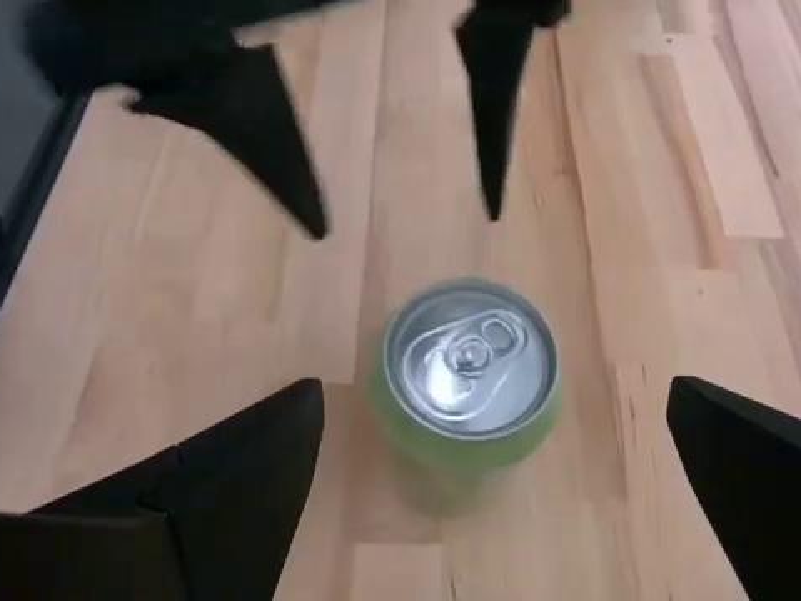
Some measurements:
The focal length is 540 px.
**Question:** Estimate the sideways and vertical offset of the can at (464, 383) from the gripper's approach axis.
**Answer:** It's 7 mm to the left and 25 mm down in the gripper's frame.

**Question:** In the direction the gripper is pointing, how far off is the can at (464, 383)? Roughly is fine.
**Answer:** 51 mm ahead.

